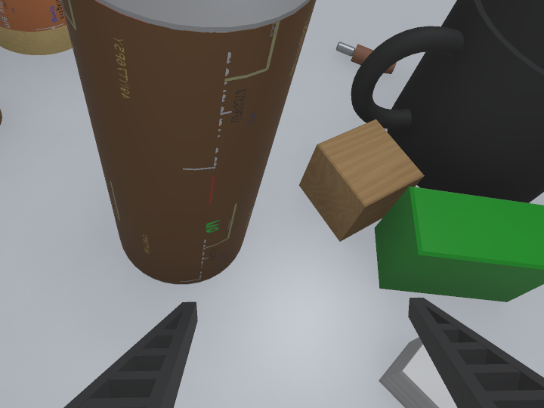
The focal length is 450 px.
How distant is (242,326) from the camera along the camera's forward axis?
182 millimetres

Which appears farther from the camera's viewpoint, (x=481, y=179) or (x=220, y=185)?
(x=481, y=179)

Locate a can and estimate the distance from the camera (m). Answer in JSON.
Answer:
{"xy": [185, 119], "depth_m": 0.095}

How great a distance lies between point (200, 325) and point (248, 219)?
4.9 cm

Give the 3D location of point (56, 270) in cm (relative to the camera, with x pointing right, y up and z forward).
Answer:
(-8.6, -2.7, 18.0)

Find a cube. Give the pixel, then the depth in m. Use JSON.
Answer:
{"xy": [357, 178], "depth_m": 0.186}

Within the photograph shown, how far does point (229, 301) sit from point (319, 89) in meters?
0.135

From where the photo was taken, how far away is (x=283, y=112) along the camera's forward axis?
0.798ft

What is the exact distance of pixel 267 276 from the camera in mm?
195

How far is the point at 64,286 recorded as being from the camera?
0.177m

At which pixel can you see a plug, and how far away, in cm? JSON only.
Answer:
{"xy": [359, 54], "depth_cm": 26.5}

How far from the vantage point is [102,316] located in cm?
17.4

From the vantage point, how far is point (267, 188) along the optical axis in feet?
0.712

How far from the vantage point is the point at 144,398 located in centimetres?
10.9

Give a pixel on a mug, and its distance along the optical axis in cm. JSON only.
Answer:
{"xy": [468, 99], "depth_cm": 18.8}

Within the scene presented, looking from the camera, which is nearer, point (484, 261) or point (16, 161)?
point (484, 261)

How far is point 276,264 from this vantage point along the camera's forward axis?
198 mm

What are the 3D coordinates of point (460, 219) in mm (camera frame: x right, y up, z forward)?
(75, -6, 178)

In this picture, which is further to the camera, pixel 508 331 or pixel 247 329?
pixel 508 331

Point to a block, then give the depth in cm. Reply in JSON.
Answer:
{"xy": [416, 379], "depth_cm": 16.1}

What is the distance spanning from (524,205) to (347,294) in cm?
8.3

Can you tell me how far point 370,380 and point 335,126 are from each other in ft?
0.427
